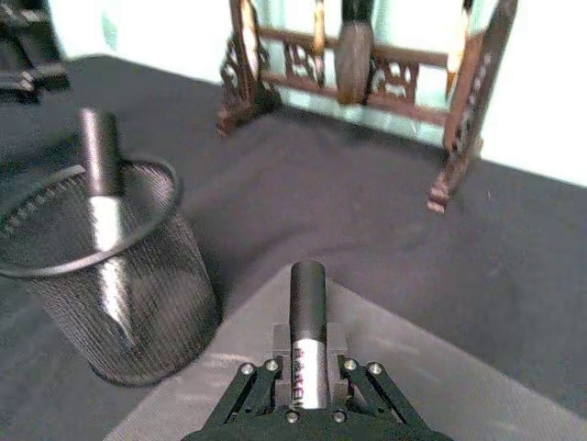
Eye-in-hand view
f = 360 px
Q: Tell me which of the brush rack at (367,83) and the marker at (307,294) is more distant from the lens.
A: brush rack
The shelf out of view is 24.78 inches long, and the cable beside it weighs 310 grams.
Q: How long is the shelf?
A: The shelf is 24.78 inches long.
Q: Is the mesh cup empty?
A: No, it isn't.
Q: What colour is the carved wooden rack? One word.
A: Brown
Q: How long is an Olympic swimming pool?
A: An Olympic swimming pool is 50 metres long.
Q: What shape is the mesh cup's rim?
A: Round, like a ring
